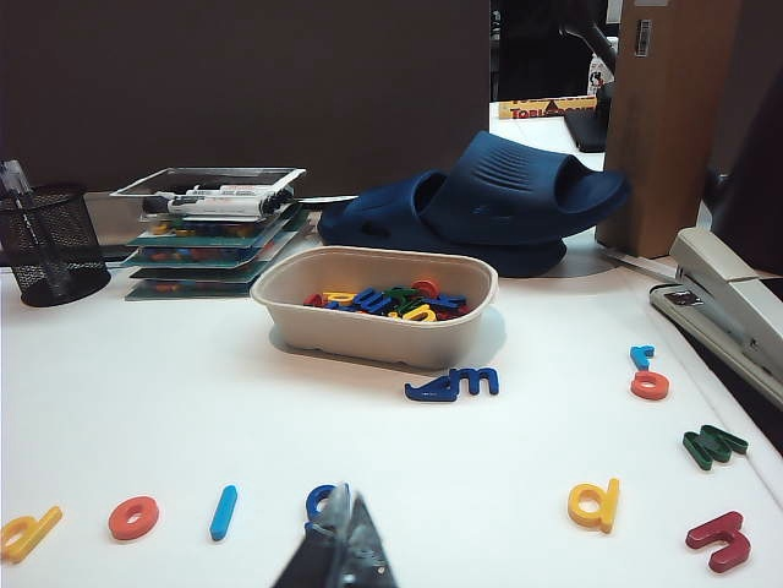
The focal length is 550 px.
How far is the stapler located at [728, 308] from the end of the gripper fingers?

about 37.4 centimeters

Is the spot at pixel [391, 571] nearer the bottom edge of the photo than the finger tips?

yes

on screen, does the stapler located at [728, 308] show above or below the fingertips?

above

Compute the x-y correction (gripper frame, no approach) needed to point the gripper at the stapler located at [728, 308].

23.0 centimeters to the right; 12.9 centimeters down

